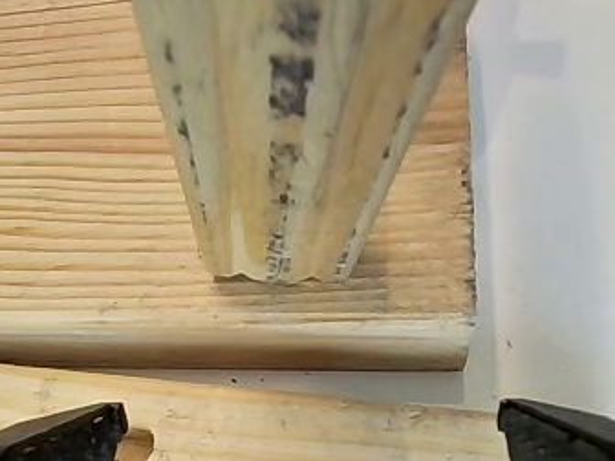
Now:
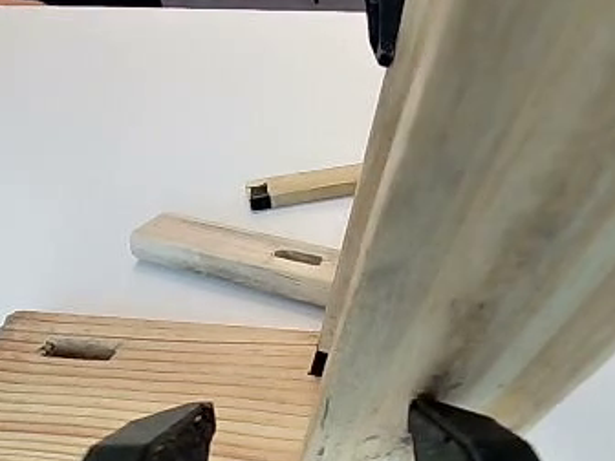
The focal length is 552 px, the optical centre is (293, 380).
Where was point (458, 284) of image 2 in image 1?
moved
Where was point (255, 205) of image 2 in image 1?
out of view
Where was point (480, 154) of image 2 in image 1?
moved
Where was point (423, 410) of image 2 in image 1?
on the gripper
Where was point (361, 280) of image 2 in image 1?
moved
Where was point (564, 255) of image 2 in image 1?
moved
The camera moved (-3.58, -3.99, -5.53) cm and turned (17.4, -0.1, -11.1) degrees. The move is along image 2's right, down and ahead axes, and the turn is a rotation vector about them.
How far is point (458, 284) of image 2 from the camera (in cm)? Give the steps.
Match in image 1: it moved, so can't triangulate
Depth by eye ≈ 7.5 cm
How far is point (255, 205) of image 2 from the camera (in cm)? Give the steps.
Match in image 1: out of view, so can't triangulate
Depth by eye ≈ 36.5 cm
